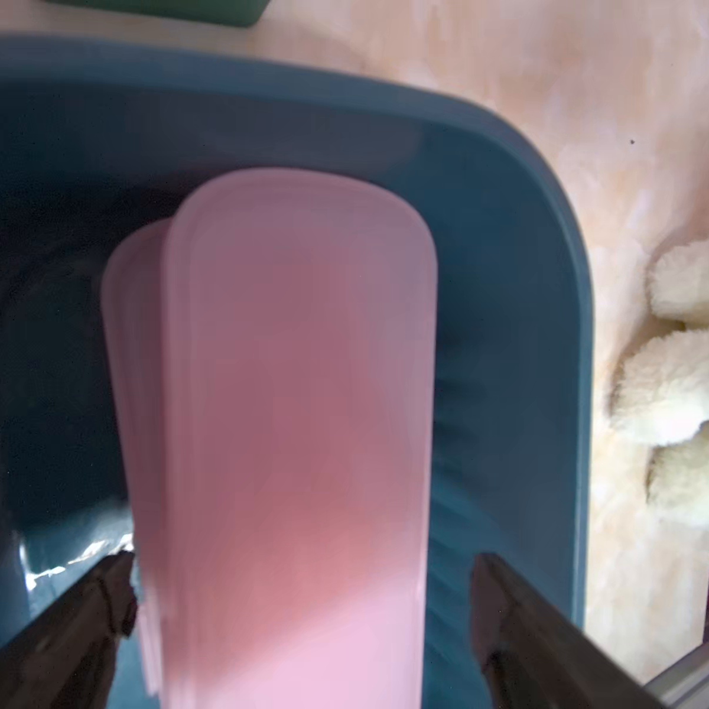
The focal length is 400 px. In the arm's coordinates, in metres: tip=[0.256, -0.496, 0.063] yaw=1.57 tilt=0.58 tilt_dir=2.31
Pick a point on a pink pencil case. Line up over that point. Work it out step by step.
Pink pencil case: pixel (295, 399)
Spot straight below the gripper: (283, 556)
Error right in the picture: about 0.003 m
Error up in the picture: about 0.039 m
Picture right, in the arm's axes = (cos(yaw), sin(yaw)) = (cos(1.57), sin(1.57)) = (0.001, 1.000)
Picture up, in the arm's axes = (-sin(yaw), cos(yaw)) = (-1.000, 0.001)
Move = error right * picture right + error up * picture up = 0.003 * (0.001, 1.000) + 0.039 * (-1.000, 0.001) = (-0.039, 0.003) m
Target = tip + move = (0.256, -0.496) + (-0.039, 0.003) = (0.217, -0.493) m
Length of the move = sqrt((-0.039)^2 + 0.003^2) = 0.039 m
Lined up before moving (within 0.02 m)? 0.039 >= 0.02, so no
